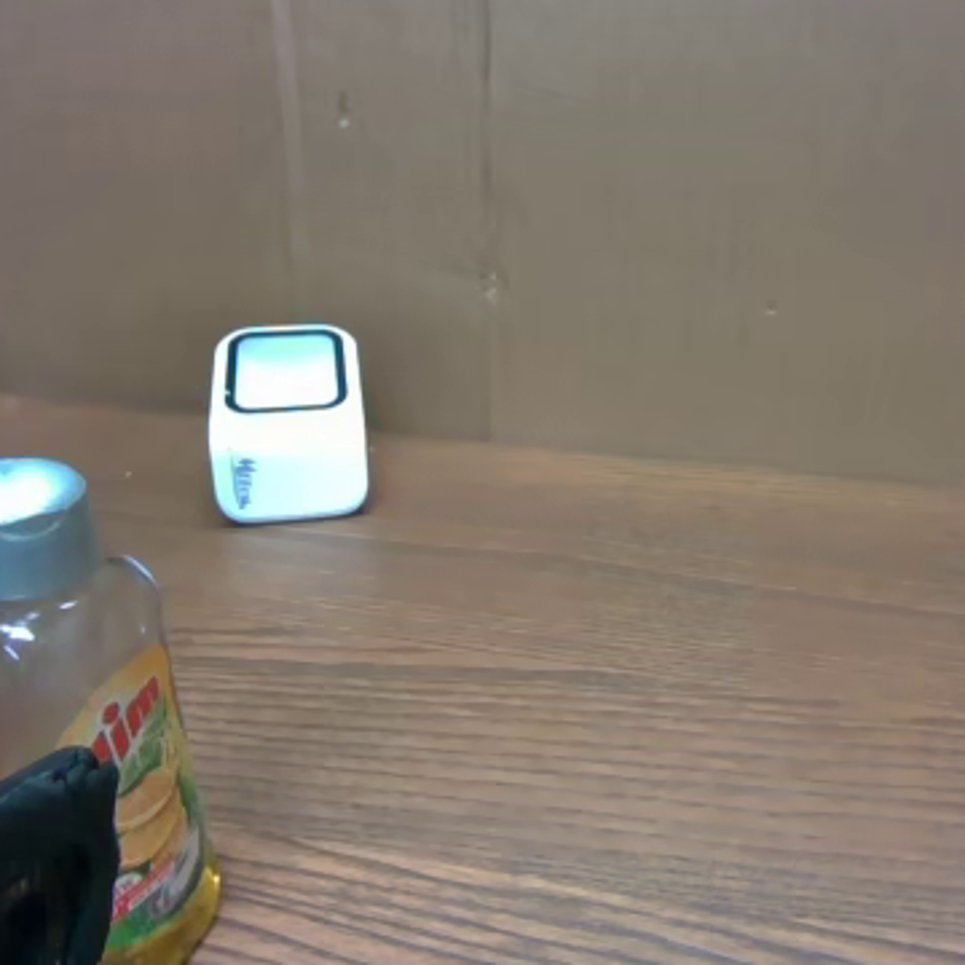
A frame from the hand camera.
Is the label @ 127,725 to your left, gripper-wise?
Yes.

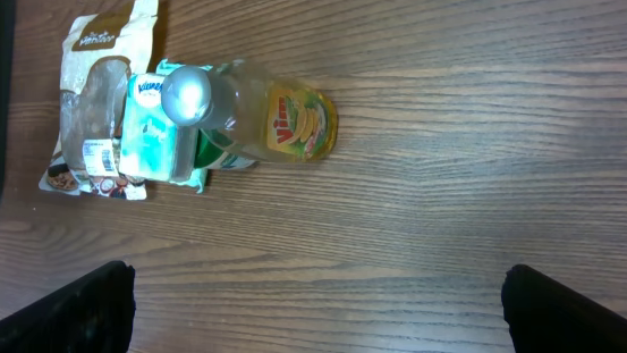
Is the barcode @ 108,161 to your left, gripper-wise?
Yes.

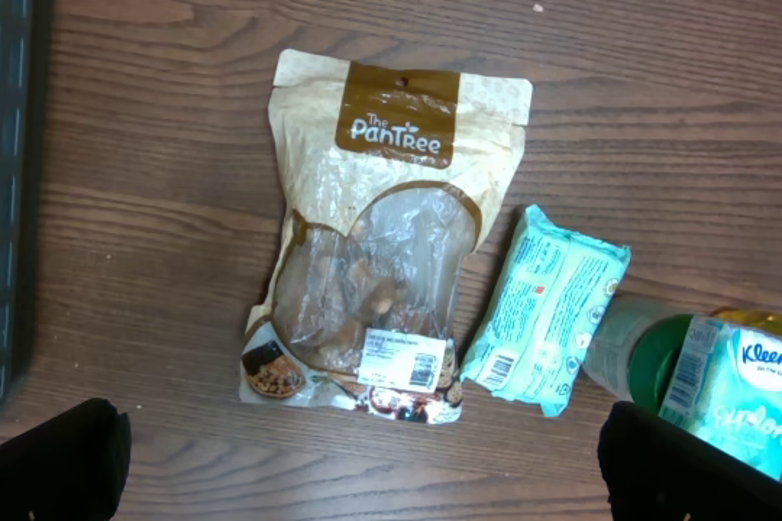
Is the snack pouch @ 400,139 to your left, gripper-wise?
No.

